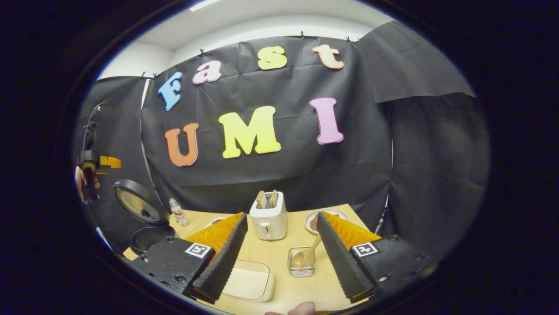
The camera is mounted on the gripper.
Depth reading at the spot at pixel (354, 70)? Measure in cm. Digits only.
71.4

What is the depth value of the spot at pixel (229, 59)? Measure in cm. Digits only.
73.4

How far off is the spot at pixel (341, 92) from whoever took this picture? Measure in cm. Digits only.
74.1

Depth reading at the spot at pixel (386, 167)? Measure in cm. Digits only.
75.5

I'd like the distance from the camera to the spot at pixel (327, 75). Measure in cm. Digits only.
74.7

